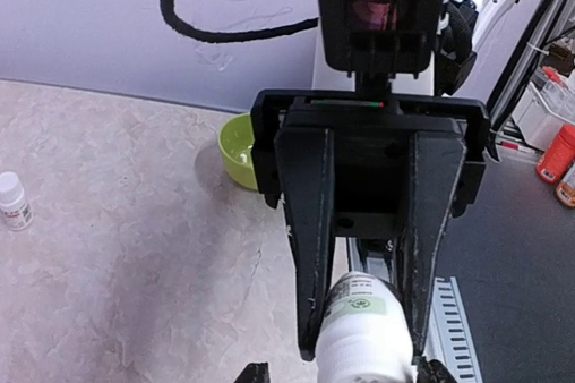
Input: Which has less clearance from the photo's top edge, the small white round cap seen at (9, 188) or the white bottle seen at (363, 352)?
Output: the small white round cap
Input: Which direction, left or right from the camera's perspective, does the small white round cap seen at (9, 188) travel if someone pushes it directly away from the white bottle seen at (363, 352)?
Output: left
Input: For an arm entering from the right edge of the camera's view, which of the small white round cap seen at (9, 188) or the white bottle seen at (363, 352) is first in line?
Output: the white bottle
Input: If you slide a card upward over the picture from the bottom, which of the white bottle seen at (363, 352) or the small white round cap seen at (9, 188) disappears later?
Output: the small white round cap
